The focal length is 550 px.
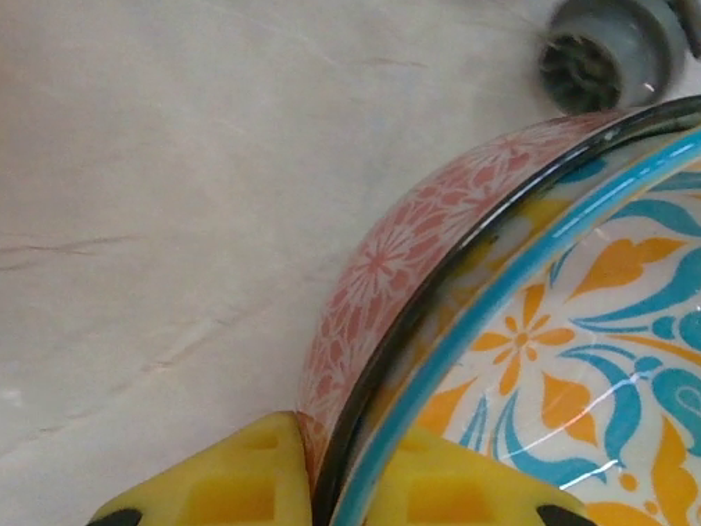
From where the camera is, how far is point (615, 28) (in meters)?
0.126

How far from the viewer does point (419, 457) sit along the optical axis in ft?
0.249

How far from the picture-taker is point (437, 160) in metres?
0.140

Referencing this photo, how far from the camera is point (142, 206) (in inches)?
4.48

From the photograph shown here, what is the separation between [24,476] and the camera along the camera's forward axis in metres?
0.115

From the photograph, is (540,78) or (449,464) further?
(540,78)

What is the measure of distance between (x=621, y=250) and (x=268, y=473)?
0.280 feet

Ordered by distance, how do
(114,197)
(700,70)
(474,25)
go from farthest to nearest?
(700,70), (474,25), (114,197)

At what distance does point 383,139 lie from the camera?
13.3 centimetres

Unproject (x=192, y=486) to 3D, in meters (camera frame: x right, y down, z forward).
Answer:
(-0.020, 0.028, 0.068)

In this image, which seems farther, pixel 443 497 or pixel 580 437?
pixel 580 437

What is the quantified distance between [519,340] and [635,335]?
2.7 cm

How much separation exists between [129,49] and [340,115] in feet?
0.157

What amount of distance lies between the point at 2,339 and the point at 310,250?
68 mm

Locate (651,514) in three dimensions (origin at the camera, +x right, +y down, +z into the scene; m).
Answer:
(0.066, 0.055, 0.123)

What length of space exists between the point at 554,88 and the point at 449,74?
3.3cm

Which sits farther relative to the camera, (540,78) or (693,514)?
(540,78)

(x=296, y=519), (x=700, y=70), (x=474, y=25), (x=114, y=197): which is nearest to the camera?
(x=296, y=519)

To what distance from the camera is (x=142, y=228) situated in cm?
11.5

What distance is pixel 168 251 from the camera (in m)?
0.118

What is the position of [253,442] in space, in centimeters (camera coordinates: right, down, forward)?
(-1.4, 2.6, 8.1)

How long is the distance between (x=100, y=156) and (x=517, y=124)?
0.345 ft

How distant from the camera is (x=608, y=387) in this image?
127mm
